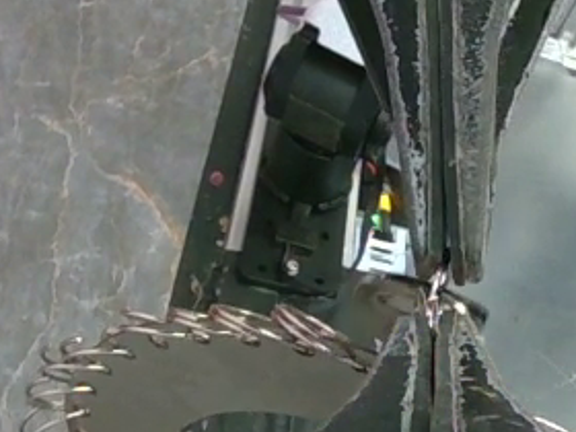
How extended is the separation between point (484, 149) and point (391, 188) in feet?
1.849

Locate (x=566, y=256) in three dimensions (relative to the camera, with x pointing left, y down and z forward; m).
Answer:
(-0.228, 0.033, 0.700)

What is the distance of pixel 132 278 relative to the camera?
23.63 inches

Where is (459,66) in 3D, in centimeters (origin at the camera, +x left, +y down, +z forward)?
(-2.7, -2.4, 13.8)

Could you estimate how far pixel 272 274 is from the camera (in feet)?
2.019

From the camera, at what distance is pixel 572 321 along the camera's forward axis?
65.9 cm

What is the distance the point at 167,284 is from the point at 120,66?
0.205m

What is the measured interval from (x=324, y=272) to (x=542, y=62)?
0.379 metres

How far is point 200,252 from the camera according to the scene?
2.053 ft

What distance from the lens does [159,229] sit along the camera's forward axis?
0.631 m

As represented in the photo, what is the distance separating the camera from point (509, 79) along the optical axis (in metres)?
0.171

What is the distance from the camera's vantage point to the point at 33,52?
70.7 cm

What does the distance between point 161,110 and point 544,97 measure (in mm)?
362

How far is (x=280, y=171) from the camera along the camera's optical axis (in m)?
0.638

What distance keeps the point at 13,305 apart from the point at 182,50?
0.892 feet

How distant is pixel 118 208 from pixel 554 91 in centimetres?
43.8

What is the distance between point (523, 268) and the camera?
2.236 feet

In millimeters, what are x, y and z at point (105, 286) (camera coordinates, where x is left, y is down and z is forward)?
(112, 45, 592)
